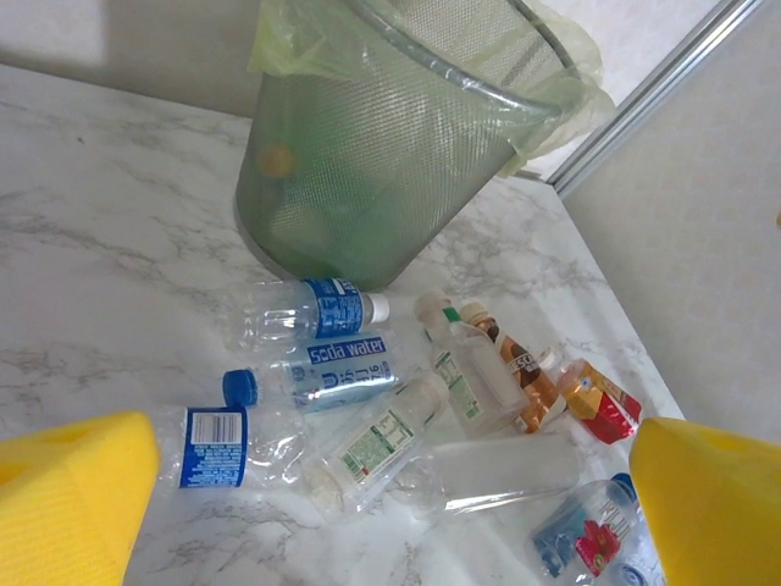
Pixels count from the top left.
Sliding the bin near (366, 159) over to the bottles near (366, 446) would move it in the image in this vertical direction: down.
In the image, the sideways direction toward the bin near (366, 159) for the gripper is left.
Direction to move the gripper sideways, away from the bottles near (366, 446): right.
